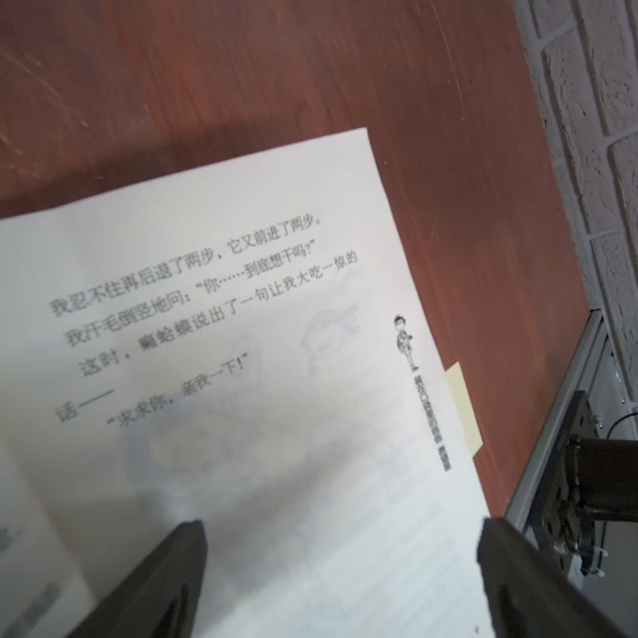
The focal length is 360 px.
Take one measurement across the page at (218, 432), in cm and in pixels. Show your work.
Physical size ≈ 17.3 cm
Opposite edges: (29, 480), (444, 376)
Apparent size = √((444 - 29)² + (480 - 376)²) = 428 px
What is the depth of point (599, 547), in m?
0.382
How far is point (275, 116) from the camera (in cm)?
16.3
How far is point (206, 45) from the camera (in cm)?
14.5
